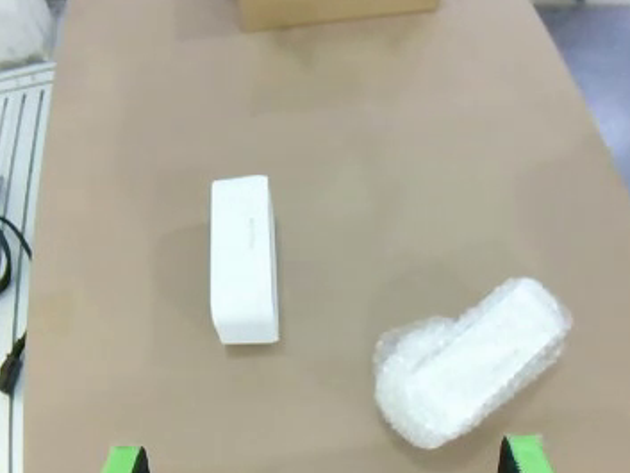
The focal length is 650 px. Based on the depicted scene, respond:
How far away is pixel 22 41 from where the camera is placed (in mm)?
1929

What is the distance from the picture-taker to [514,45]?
730 mm

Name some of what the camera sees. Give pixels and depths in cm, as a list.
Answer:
- bubble-wrapped clock [475,361]: 43.9 cm
- bare white block clock [243,261]: 50.2 cm

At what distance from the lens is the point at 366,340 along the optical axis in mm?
541

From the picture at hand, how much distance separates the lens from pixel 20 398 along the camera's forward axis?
65.6 cm

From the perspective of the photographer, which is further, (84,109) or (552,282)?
(84,109)

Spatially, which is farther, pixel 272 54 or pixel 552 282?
pixel 272 54

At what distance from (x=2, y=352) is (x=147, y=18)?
44.2 centimetres

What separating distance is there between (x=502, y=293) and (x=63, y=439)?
14.68 inches

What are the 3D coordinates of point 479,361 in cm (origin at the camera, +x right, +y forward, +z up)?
(11.4, 43.9, -8.6)

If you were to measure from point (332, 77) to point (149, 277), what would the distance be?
0.298 metres

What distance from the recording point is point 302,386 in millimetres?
521

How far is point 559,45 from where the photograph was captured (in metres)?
2.072

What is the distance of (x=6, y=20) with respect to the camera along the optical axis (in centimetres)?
184.4

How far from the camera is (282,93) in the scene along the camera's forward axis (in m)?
0.693

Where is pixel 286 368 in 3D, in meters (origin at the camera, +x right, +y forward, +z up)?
(-0.024, 0.529, -0.108)

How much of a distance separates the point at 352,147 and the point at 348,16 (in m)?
0.202

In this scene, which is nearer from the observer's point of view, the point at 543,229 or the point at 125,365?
the point at 125,365
